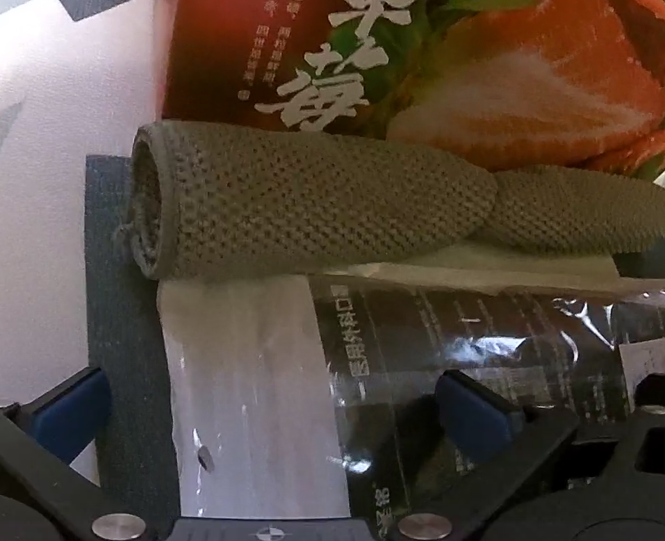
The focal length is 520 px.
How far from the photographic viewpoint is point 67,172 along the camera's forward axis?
0.180m

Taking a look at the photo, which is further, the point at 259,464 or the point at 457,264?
the point at 457,264

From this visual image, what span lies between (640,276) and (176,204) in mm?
269

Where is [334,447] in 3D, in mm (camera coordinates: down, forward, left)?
(55, 156, -1)

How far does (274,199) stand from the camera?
0.165 m

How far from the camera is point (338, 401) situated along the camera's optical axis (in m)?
0.164

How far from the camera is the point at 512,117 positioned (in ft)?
0.695

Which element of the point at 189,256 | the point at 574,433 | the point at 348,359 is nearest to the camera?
the point at 574,433

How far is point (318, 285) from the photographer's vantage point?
0.186 m

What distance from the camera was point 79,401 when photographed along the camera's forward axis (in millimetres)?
117

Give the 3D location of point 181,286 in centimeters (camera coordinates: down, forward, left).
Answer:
(0.6, 17.1, 5.1)

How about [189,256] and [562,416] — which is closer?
[562,416]

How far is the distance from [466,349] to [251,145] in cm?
10.4

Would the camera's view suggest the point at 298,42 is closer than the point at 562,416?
No

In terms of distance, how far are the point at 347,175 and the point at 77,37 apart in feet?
0.508

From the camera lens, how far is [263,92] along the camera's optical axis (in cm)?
17.5

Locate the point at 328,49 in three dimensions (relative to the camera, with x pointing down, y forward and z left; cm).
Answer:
(-7.3, 16.3, 0.0)

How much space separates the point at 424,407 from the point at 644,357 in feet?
0.400

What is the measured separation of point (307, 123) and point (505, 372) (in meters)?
0.120

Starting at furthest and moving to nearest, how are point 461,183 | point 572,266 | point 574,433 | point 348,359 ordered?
point 572,266
point 461,183
point 348,359
point 574,433

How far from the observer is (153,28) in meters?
0.233

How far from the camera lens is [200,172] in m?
0.154

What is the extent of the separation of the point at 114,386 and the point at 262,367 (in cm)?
4.8
